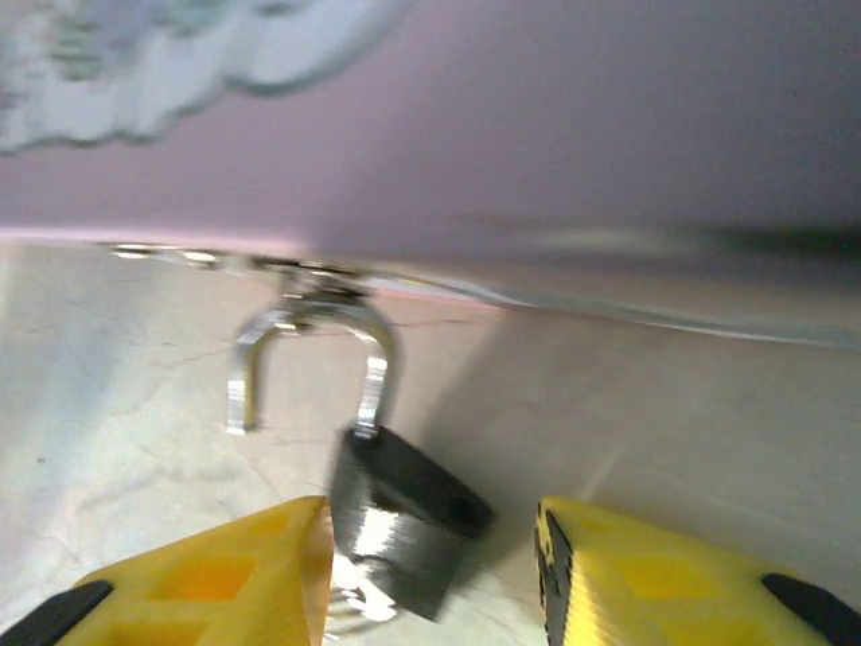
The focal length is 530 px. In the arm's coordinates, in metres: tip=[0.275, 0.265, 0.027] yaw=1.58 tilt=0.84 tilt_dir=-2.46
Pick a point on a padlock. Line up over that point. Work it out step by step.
Padlock: pixel (405, 517)
Spot straight below the gripper: (432, 524)
Error right in the image ≈ -0.004 m
Error up in the image ≈ 0.001 m
Image right, in the arm's axes = (cos(yaw), sin(yaw)) = (cos(1.58), sin(1.58)) = (-0.009, 1.000)
Image up, in the arm's axes = (-sin(yaw), cos(yaw)) = (-1.000, -0.009)
Move = error right × image right + error up × image up = -0.004 × (-0.009, 1.000) + 0.001 × (-1.000, -0.009) = (-0.001, -0.004) m
New position = tip + move = (0.275, 0.265) + (-0.001, -0.004) = (0.274, 0.261) m
Length of the move = √((-0.001)² + (-0.004)²) = 0.004 m
Lined up to begin with (within 0.02 m)? 0.004 < 0.02, so yes
